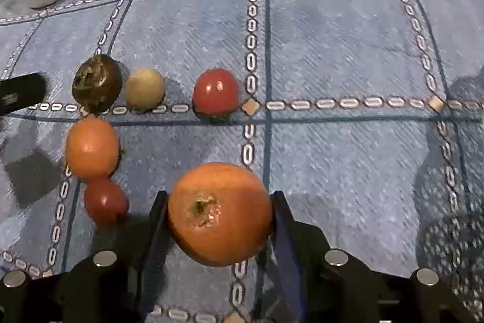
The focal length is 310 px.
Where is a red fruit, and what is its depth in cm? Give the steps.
Position in the image: (214, 91)
Endpoints: (215, 68), (215, 115)
Size in pixels = 115 - 68 = 47 px
Actual size ≈ 2.9 cm
Depth = focal length * actual size / size in pixels = 310 * 2.9 / 47 = 19.1 cm
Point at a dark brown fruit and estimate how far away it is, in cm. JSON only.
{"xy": [99, 80], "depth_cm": 21.2}
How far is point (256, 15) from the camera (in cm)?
22.5
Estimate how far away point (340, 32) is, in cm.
20.3
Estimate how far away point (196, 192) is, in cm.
10.6
